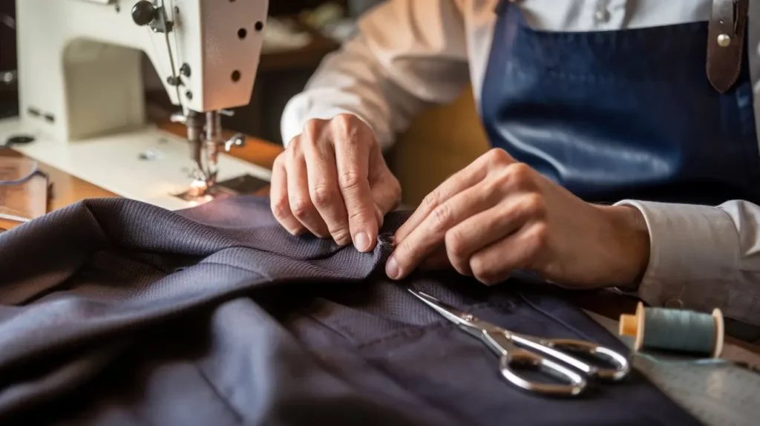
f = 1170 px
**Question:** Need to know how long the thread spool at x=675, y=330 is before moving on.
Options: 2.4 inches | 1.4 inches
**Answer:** 2.4 inches

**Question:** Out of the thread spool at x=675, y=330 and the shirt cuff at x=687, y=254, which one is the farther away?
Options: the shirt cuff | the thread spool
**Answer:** the shirt cuff

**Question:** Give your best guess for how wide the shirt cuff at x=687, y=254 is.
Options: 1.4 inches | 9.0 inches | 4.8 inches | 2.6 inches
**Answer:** 2.6 inches

